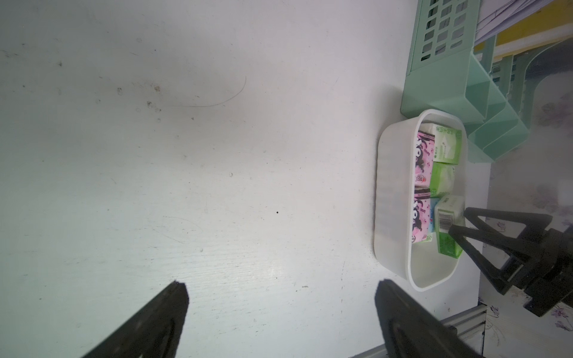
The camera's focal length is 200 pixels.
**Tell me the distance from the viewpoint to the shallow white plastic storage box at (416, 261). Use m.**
0.353 m.

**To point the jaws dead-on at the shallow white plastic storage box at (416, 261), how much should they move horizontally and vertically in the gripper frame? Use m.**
Right: 0.236 m and down: 0.197 m.

